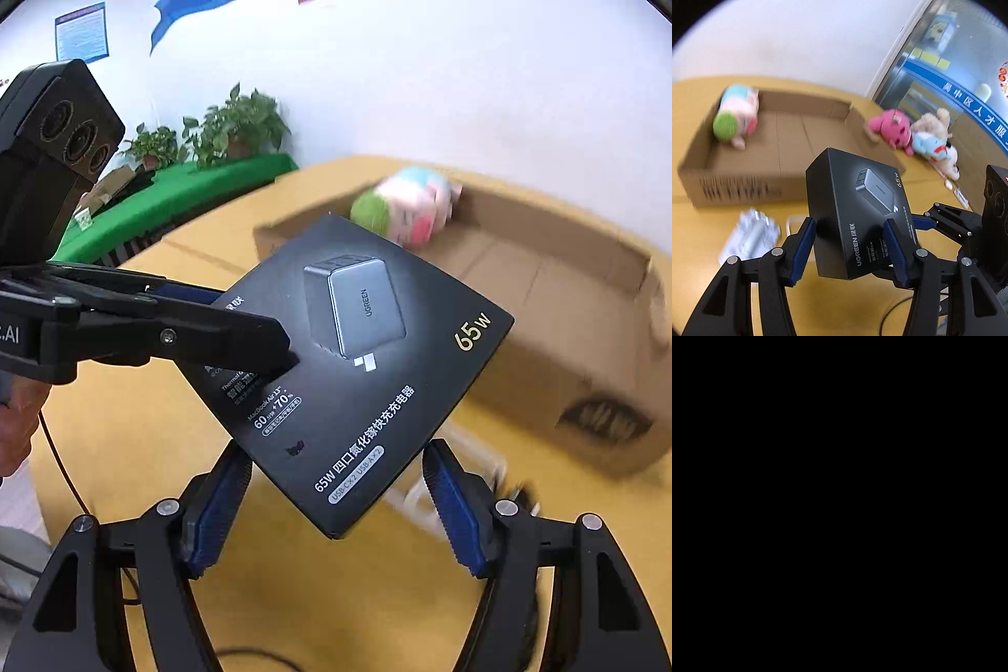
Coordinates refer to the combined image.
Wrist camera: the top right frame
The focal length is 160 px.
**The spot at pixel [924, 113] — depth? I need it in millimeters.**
831 mm.

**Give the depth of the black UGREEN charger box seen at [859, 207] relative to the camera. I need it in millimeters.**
113 mm.

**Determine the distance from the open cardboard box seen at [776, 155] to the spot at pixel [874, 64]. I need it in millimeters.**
956 mm.

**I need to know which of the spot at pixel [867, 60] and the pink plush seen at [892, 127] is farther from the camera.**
The spot at pixel [867, 60].

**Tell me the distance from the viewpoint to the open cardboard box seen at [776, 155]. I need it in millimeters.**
341 mm.

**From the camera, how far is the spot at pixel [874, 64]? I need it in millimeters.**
905 mm.

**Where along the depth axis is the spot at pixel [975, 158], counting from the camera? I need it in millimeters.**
572 mm.

